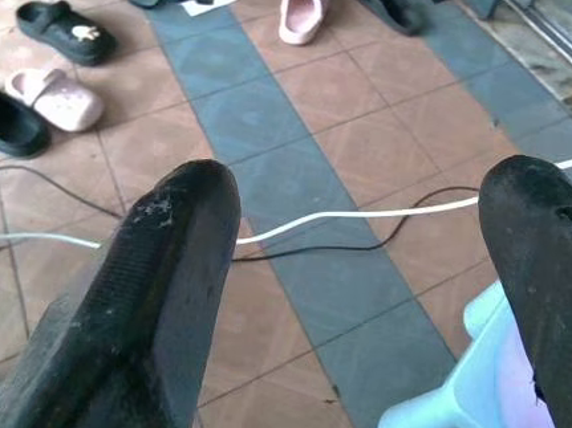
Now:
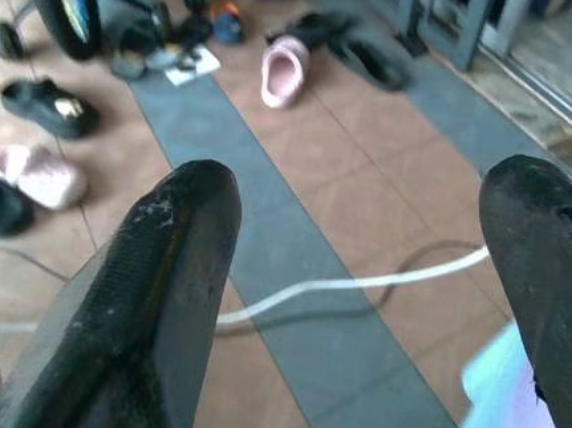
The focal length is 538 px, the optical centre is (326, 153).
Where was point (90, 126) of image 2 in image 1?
[107, 53]
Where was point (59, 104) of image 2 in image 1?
[75, 29]
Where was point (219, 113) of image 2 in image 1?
[236, 47]
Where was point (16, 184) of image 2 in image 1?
[33, 106]
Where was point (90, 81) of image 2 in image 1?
[107, 7]
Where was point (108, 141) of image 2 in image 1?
[124, 68]
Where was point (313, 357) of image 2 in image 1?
[321, 287]
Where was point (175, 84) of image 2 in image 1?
[192, 15]
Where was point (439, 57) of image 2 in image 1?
[461, 4]
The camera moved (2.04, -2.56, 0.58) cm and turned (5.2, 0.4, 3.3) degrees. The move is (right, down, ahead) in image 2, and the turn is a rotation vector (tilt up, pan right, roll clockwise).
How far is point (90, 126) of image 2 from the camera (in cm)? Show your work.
In image 1: (107, 53)
Lens distortion: small
Corrected for the turn = (107, 53) rotated by (-5.2, -0.4, -3.3) degrees = (101, 115)
Disparity in x = 101 − 90 = 11 px
Pixels from centre = 101 − 326 = -225 px
Depth = (focal length × move right − pixels from centre × move ahead) ÷ disparity = (538 × 2.04 − (-225) × 0.58) ÷ 11 = (1097.52 − (-130.5)) ÷ 11 = 1228.02 ÷ 11 = 111.6 cm
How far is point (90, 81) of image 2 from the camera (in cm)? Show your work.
In image 1: (107, 7)
Lens distortion: small
Corrected for the turn = (107, 7) rotated by (-5.2, -0.4, -3.3) degrees = (100, 71)
Disparity in x = 100 − 90 = 10 px
Pixels from centre = 100 − 326 = -226 px
Depth = (focal length × move right − pixels from centre × move ahead) ÷ disparity = (538 × 2.04 − (-226) × 0.58) ÷ 10 = (1097.52 − (-131.08)) ÷ 10 = 1228.6 ÷ 10 = 122.9 cm
